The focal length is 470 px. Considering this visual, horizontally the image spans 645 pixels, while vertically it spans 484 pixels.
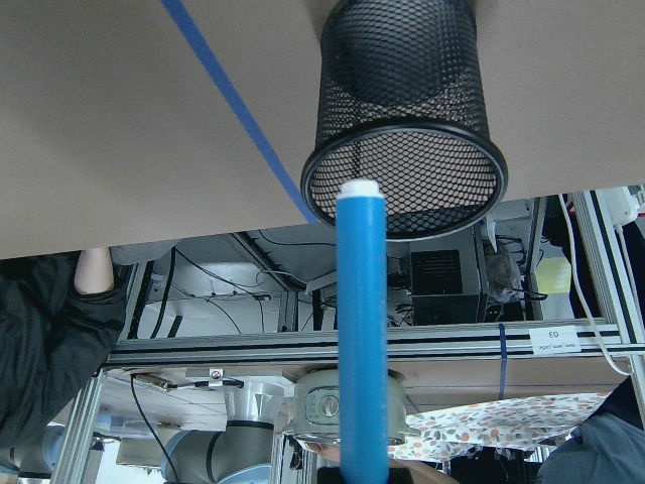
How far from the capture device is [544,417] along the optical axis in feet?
3.79

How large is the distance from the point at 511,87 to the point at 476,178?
0.09 meters

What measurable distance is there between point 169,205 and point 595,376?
92.4 cm

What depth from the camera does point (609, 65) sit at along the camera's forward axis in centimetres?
25.8

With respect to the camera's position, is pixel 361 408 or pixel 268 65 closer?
pixel 361 408

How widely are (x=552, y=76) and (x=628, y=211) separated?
33.39 inches

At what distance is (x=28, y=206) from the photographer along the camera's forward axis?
1.413 feet

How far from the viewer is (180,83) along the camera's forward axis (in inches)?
11.33

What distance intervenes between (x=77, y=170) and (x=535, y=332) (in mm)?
811

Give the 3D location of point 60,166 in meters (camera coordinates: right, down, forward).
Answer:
(-0.211, -0.059, 0.374)

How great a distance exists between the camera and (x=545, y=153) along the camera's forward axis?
32.8 cm

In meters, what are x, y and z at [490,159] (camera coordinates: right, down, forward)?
(0.068, -0.033, 0.188)

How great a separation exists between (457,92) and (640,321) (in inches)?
33.29

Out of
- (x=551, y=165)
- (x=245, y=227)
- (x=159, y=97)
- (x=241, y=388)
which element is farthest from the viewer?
(x=241, y=388)

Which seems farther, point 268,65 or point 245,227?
point 245,227

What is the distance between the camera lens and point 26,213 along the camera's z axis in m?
0.44

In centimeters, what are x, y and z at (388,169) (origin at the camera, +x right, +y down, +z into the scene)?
(3.4, -3.6, 24.0)

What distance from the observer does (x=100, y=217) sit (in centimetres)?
44.3

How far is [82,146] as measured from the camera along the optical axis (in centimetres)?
34.9

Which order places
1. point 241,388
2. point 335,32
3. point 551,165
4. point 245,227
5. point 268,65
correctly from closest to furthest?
point 335,32
point 268,65
point 551,165
point 245,227
point 241,388

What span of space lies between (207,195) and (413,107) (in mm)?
244

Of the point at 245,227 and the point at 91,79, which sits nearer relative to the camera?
the point at 91,79

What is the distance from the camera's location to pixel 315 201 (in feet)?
0.75
